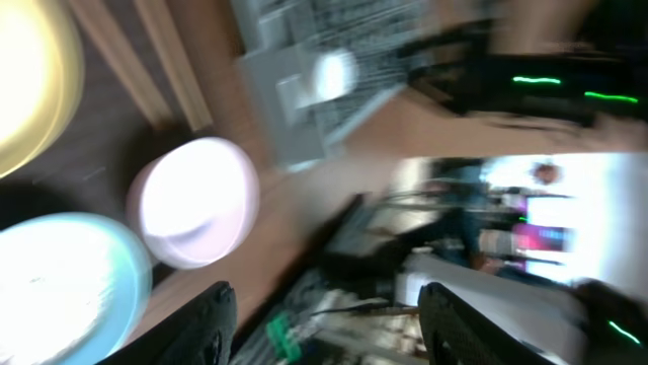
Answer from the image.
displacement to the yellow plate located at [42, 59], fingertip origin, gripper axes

Move 20.8 centimetres to the left, 4.9 centimetres up and 18.2 centimetres forward.

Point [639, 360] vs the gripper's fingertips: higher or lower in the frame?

Point [639, 360] is lower in the frame.

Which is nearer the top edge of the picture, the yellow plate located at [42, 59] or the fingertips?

The yellow plate located at [42, 59] is closer to the top edge than the fingertips.

